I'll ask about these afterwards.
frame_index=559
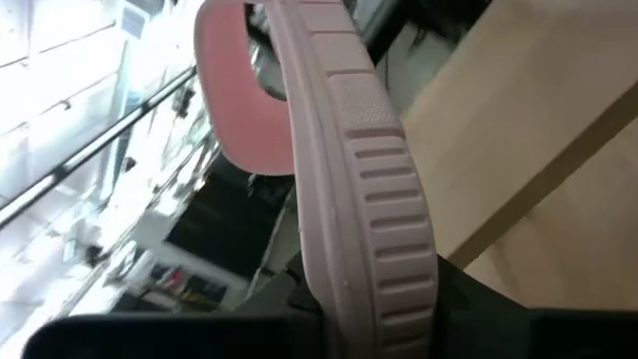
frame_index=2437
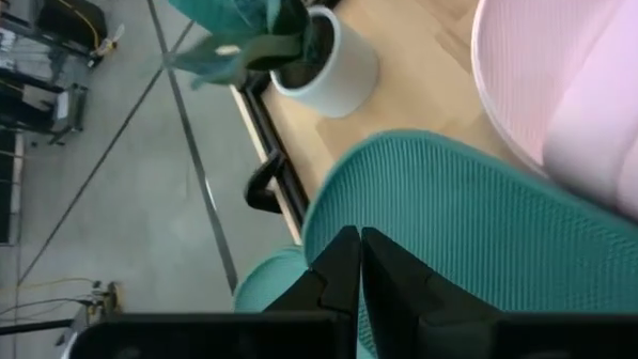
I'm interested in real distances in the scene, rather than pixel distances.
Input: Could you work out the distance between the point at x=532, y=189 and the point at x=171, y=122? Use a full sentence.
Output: The segment joining the point at x=532, y=189 and the point at x=171, y=122 has a length of 2739 millimeters.
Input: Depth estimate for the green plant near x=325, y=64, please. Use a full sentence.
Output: In this image, the depth of the green plant near x=325, y=64 is roughly 352 millimeters.
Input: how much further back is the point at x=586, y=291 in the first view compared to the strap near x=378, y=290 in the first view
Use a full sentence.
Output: Along the optical axis, the point at x=586, y=291 in the first view is offset behind the strap near x=378, y=290 in the first view by 182 millimeters.
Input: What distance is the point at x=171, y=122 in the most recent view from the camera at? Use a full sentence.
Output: The camera sees the point at x=171, y=122 in the most recent view at a depth of 2566 millimeters.
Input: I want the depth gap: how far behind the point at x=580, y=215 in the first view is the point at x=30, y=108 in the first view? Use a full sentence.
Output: Subtracting the depth of the point at x=580, y=215 in the first view from that of the point at x=30, y=108 in the first view gives 2165 millimeters.
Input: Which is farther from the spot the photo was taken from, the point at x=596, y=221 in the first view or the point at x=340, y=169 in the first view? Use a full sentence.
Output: Between the point at x=596, y=221 in the first view and the point at x=340, y=169 in the first view, the greater distance from the camera belongs to the point at x=596, y=221 in the first view.
